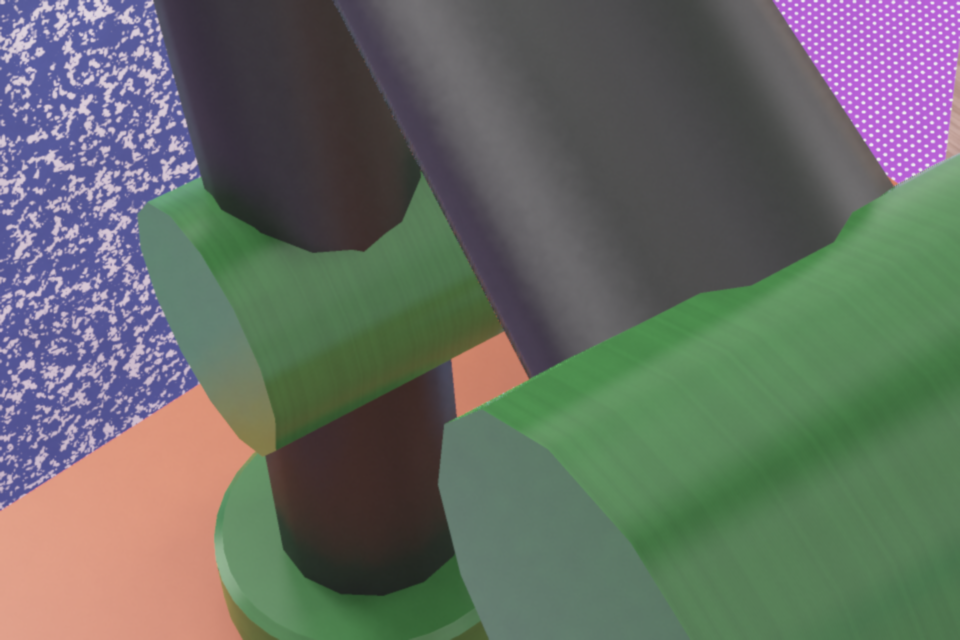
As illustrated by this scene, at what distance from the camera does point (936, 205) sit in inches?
16.68

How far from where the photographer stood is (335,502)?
939mm

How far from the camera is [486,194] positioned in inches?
17.96

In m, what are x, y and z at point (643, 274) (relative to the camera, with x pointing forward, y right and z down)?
(0.426, 0.029, -0.008)

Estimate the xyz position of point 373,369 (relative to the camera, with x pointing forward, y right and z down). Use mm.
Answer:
(861, -38, 17)

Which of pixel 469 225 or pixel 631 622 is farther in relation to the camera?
pixel 469 225

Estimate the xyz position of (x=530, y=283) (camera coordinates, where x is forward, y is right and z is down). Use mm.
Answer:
(446, 9, -7)

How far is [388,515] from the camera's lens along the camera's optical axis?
0.947 m

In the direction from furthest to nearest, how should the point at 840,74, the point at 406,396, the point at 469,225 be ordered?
the point at 840,74 > the point at 406,396 > the point at 469,225

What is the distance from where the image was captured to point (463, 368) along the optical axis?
43.60 inches

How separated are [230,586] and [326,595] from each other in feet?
0.133

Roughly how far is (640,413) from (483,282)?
8.6 cm

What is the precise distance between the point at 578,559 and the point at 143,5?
110.8cm

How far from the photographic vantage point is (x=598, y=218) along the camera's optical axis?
0.434 metres

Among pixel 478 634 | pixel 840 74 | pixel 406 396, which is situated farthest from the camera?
pixel 840 74

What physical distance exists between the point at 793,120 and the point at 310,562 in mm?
567

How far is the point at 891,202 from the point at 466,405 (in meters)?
0.670

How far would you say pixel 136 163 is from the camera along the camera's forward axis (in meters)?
1.534

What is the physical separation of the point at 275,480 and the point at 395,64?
0.493m

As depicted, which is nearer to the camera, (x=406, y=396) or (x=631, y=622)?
(x=631, y=622)

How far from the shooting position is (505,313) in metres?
0.458

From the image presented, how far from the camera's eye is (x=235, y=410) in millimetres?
892
